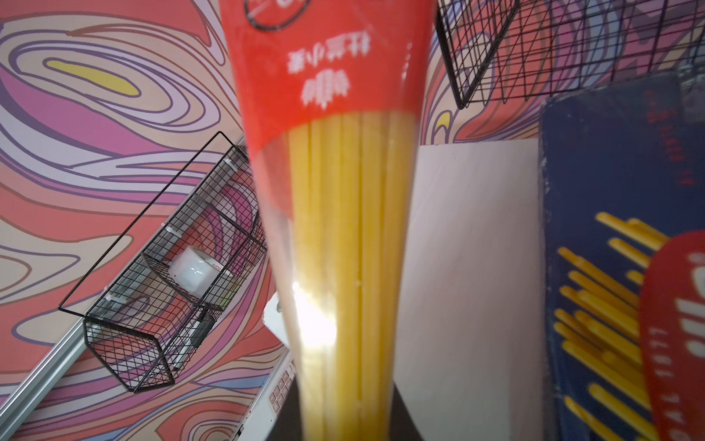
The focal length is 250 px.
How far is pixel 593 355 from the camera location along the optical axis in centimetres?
7.5

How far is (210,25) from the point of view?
1.510ft

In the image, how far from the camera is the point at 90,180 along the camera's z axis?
0.386 m

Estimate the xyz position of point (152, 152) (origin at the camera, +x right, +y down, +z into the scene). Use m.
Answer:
(-0.325, -0.110, 0.432)

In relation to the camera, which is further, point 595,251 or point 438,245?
point 438,245

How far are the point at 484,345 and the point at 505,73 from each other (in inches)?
13.74

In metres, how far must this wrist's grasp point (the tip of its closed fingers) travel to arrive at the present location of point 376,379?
0.041

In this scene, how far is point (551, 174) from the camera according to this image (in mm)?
116

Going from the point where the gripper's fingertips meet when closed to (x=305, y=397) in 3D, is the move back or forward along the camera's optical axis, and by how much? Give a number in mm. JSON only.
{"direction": "back", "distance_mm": 35}

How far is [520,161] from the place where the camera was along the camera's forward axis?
0.547 ft

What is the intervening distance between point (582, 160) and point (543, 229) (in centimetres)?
3.5

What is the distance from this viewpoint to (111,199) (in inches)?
15.97

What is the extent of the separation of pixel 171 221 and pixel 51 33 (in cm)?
28.2

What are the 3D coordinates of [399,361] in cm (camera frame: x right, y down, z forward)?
(3.3, 7.3, 13.6)

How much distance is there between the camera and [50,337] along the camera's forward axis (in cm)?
38.4

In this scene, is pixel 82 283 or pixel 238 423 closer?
pixel 82 283

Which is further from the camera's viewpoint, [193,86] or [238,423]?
[238,423]

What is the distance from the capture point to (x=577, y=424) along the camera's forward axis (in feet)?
0.231

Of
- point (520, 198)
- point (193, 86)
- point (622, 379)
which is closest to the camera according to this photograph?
point (622, 379)

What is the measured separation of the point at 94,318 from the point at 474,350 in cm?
53.1

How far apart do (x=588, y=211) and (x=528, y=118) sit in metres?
0.338

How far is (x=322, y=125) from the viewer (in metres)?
0.054

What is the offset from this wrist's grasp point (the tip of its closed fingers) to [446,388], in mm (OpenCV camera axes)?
(53, 25, 23)

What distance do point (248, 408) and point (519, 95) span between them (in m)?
0.837

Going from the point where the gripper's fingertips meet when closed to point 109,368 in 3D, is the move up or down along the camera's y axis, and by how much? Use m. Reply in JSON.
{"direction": "down", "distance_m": 0.133}

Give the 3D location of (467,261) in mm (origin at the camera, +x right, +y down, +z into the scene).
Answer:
(76, 24, 147)

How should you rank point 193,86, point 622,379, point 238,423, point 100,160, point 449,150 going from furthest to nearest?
point 238,423 > point 193,86 > point 100,160 > point 449,150 > point 622,379
